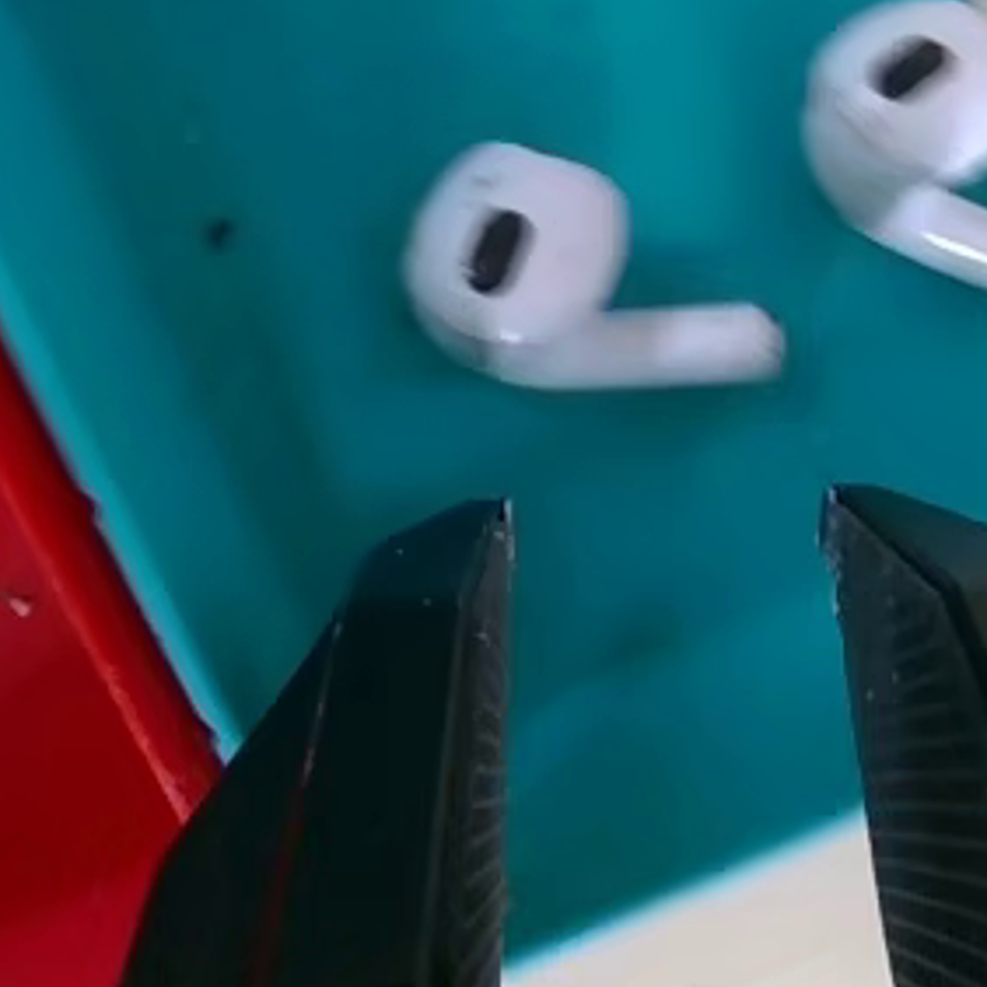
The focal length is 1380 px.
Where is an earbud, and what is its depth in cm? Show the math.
Position in the image: (918, 92)
Edges: (881, 4), (977, 286)
Size in pixels = sqrt((977 - 881)^2 + (286 - 4)^2) = 298 px
Physical size: about 2.7 cm
Depth = focal length * physical size / size in pixels = 1380 * 2.7 / 298 = 12.5 cm
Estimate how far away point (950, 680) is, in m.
0.07
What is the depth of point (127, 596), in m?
0.10
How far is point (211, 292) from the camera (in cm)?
11.8
